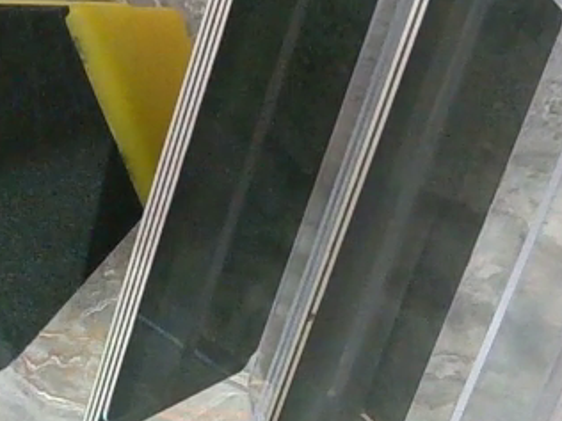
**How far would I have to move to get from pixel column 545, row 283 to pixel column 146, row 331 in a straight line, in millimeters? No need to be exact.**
They're about 87 millimeters apart.

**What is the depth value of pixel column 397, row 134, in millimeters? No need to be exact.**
Maybe 90 millimeters.

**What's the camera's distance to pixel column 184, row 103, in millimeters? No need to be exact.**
That's 98 millimeters.

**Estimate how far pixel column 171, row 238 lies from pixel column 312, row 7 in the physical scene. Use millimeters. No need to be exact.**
Estimated: 45 millimeters.

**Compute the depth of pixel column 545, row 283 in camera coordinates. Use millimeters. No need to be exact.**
Roughly 147 millimeters.

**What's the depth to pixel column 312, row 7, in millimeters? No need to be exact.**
Depth: 114 millimeters.

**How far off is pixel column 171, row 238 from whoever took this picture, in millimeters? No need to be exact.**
The depth is 103 millimeters.

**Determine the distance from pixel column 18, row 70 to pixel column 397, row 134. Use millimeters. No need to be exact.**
Looks like 55 millimeters.

